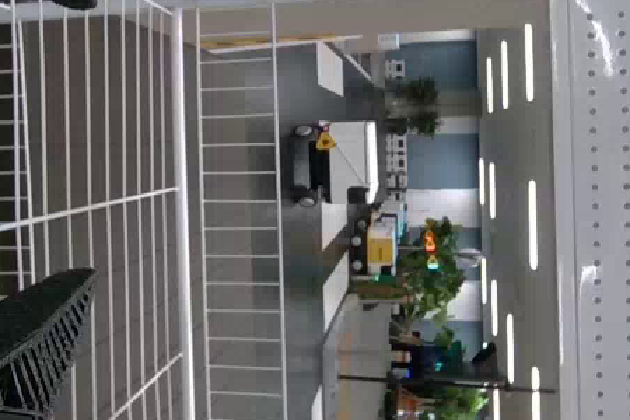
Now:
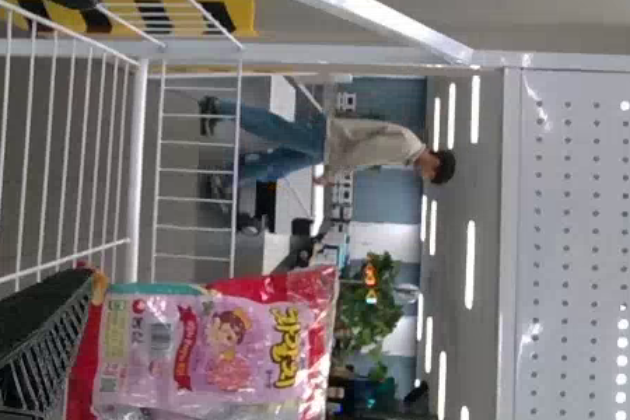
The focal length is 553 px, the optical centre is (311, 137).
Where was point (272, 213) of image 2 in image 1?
[327, 184]
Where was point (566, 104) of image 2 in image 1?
[619, 13]
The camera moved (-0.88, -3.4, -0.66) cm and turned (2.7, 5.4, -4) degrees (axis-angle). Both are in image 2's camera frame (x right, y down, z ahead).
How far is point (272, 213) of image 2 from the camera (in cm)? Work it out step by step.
Match in image 1: (327, 184)
Lens distortion: small
Corrected for the turn = (327, 184) rotated by (-2.7, -5.4, 4) degrees = (271, 210)
Shift in y = 210 - 213 = -3 px, too small to triangulate
Depth by eye ≈ 482.3 cm
